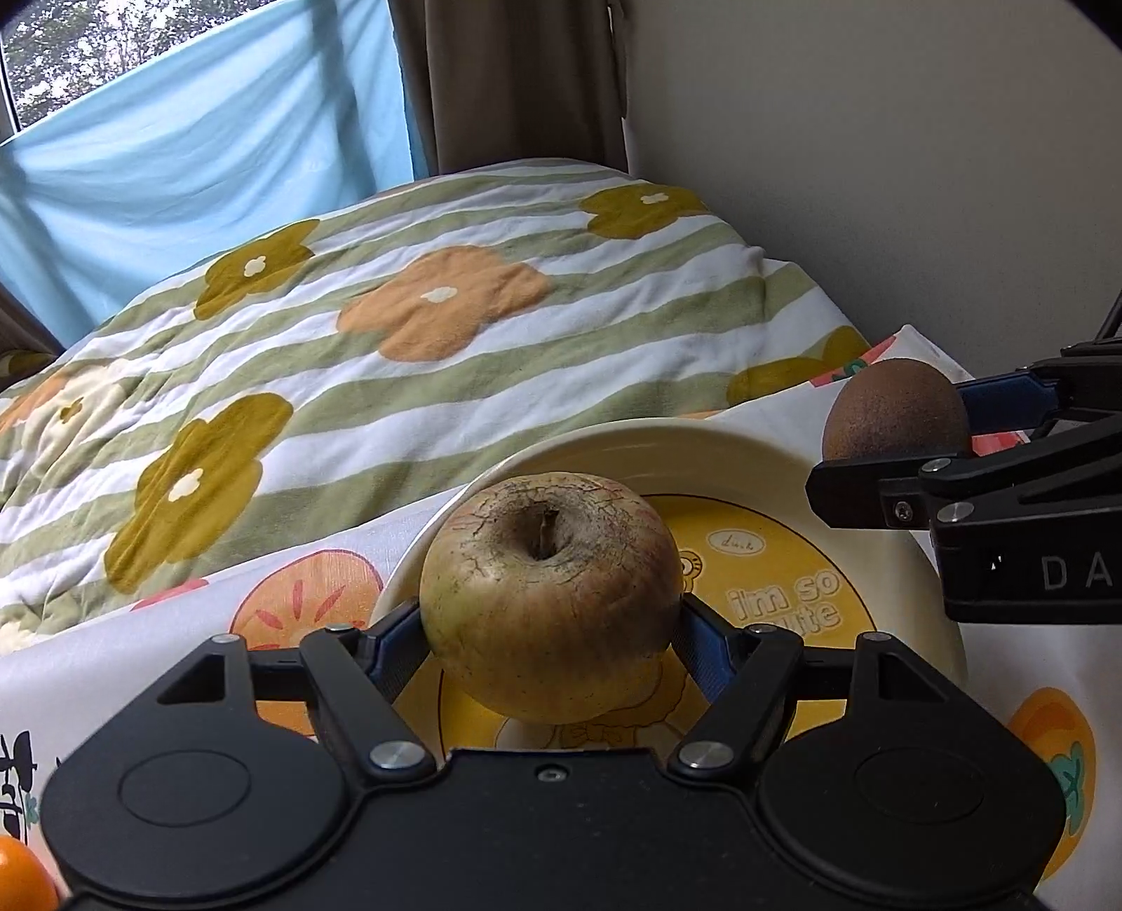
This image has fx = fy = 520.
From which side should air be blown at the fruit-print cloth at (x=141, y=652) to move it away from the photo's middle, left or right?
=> Right
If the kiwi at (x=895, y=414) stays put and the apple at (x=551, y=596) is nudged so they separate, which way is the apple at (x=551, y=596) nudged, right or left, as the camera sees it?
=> Left
